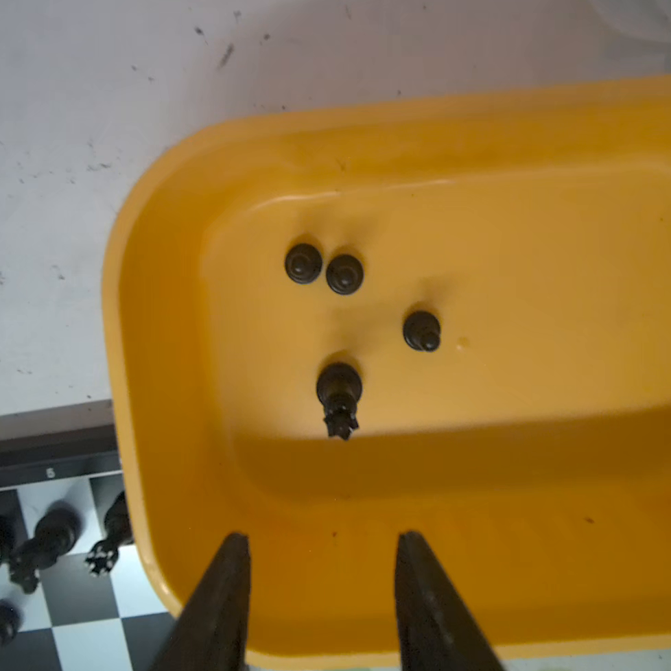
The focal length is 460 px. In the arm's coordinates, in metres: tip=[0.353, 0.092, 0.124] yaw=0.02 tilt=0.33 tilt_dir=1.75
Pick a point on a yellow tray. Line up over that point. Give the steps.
Yellow tray: at (652, 449)
Going straight down, the gripper lands at: (328, 413)
Gap right in the picture ≈ 0.142 m
Gap up in the picture ≈ -0.030 m
Picture right, in the arm's axes = (cos(yaw), sin(yaw)) = (cos(0.02), sin(0.02)) = (1.000, 0.020)
Picture up, in the arm's axes = (-sin(yaw), cos(yaw)) = (-0.020, 1.000)
Move = gap right × picture right + gap up × picture up = 0.142 × (1.000, 0.020) + (-0.030) × (-0.020, 1.000) = (0.143, -0.027) m
New position = tip + move = (0.353, 0.092) + (0.143, -0.027) = (0.496, 0.065) m
Distance to move = √(0.143² + (-0.027)²) = 0.146 m
Lined up to begin with (within 0.02 m)? 0.146 ≥ 0.02, so no
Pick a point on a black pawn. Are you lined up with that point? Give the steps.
Black pawn: at (53, 540)
Going straight down, the gripper lands at: (328, 413)
Gap right in the picture ≈ -0.113 m
Gap up in the picture ≈ -0.057 m
Picture right, in the arm's axes = (cos(yaw), sin(yaw)) = (cos(0.02), sin(0.02)) = (1.000, 0.020)
Picture up, in the arm's axes = (-sin(yaw), cos(yaw)) = (-0.020, 1.000)
Move = gap right × picture right + gap up × picture up = -0.113 × (1.000, 0.020) + (-0.057) × (-0.020, 1.000) = (-0.112, -0.059) m
New position = tip + move = (0.353, 0.092) + (-0.112, -0.059) = (0.241, 0.033) m
Distance to move = √((-0.112)² + (-0.059)²) = 0.127 m
Lined up (within 0.02 m)? 0.127 ≥ 0.02, so no
